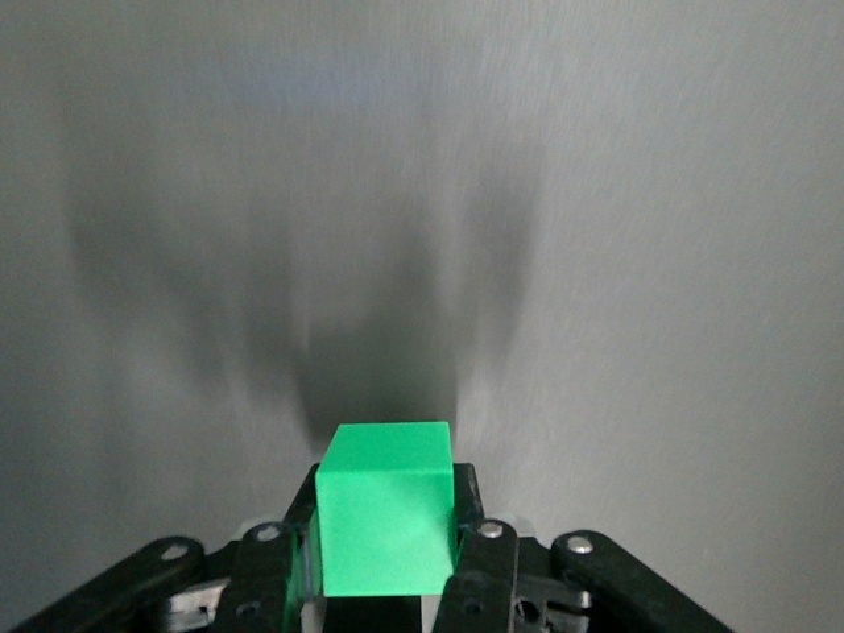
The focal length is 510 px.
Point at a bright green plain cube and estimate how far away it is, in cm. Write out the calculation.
Pixel: (385, 475)
Endpoints: (383, 424), (387, 595)
Apparent size = sqrt((387 - 383)^2 + (595 - 424)^2) = 171 px
Actual size: about 4.5 cm
Distance = focal length * actual size / apparent size = 510 * 4.5 / 171 = 13.4 cm
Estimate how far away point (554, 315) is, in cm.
16.9
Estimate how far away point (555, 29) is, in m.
0.146
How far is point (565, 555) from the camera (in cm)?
10.6
